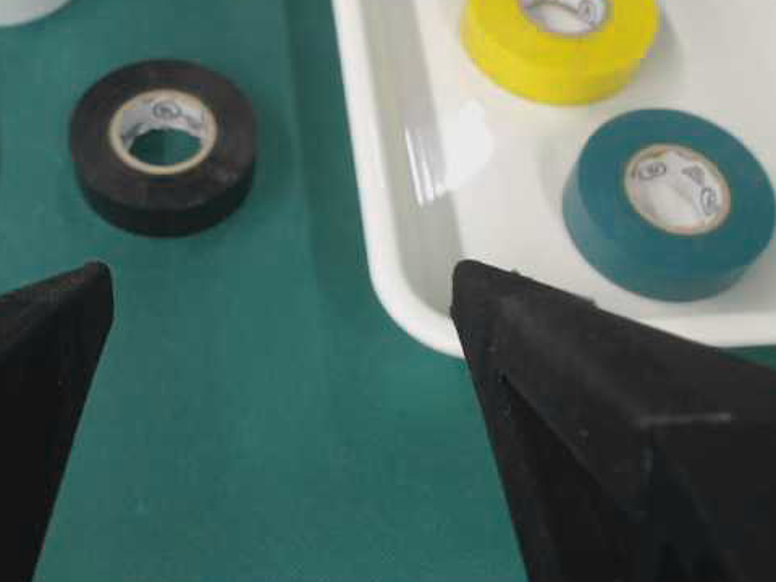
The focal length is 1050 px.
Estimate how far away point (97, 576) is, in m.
0.30
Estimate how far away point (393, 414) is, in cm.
33.6
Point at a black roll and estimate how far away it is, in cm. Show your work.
Pixel: (177, 199)
Edge pixels: (71, 147), (254, 147)
Size in the image = 254 - 71 = 183 px
Physical size ~ 6.3 cm
Distance = focal length * physical size / size in the image = 1050 * 6.3 / 183 = 36.1 cm
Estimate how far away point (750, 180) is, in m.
0.37
